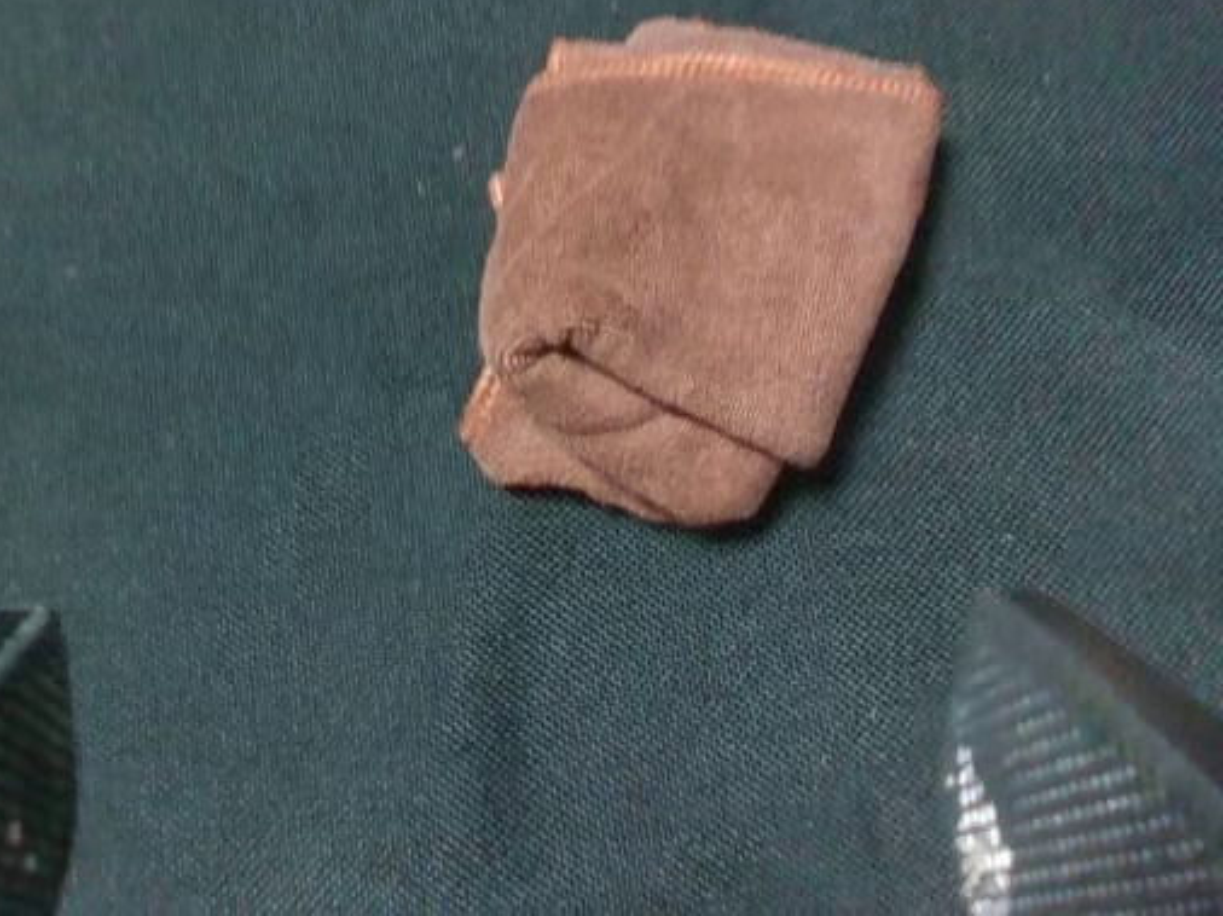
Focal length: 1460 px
Measured across, the towel at pixel 709,189 comes to 8.5 cm.
In camera coordinates, the towel at pixel 709,189 has a depth of 32.1 cm.
